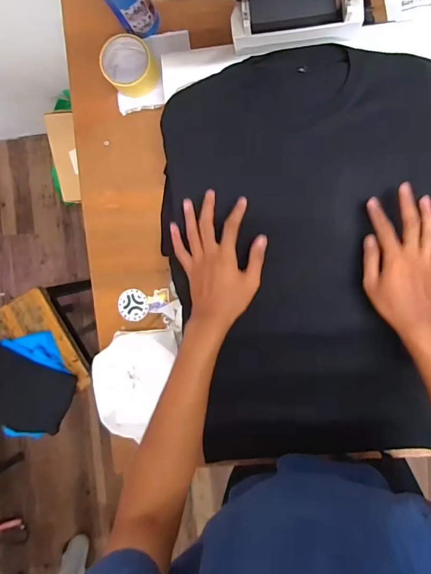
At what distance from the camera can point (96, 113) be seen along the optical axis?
2.178 feet

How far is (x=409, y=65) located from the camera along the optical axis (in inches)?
18.15

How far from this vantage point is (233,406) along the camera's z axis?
74.4 centimetres

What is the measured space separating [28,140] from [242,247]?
142.0cm

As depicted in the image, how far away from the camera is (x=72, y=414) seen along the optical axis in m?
1.667

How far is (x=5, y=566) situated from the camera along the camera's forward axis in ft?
5.803

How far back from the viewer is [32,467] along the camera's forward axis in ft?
5.686

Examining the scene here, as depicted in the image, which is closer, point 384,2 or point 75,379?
point 384,2

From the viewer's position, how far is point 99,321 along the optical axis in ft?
2.347

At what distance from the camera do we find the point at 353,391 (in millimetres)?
698

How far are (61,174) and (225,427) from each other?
2.926 feet

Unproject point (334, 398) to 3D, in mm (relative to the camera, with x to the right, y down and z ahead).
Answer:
(238, 216, 714)

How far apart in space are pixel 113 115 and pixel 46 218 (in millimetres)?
1056

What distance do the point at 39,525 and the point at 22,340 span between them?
1.204m

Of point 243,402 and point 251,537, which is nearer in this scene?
point 251,537

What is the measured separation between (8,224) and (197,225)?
1.393 meters

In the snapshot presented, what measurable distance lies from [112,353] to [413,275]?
51.9cm

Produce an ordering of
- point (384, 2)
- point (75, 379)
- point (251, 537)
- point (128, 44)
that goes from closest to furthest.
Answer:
point (251, 537), point (384, 2), point (128, 44), point (75, 379)

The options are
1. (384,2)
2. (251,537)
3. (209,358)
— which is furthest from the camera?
(384,2)

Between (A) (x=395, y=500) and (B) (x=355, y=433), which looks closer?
(A) (x=395, y=500)

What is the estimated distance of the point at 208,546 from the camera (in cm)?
40.0

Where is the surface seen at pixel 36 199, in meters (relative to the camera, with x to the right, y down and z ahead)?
(-0.743, -0.376, 1.601)

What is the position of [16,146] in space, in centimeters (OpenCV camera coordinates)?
(-82.4, -59.9, 158.5)
